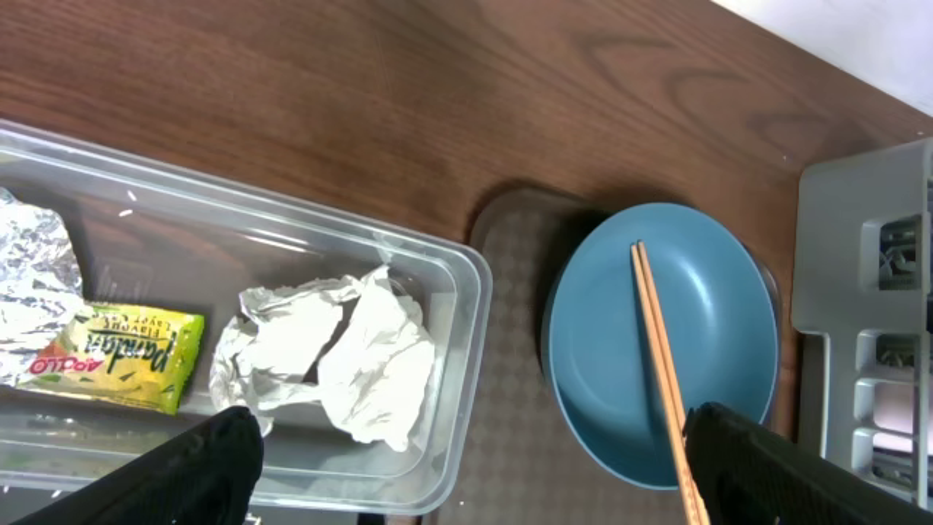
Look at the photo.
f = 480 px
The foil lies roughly 275 mm from the fingertips.
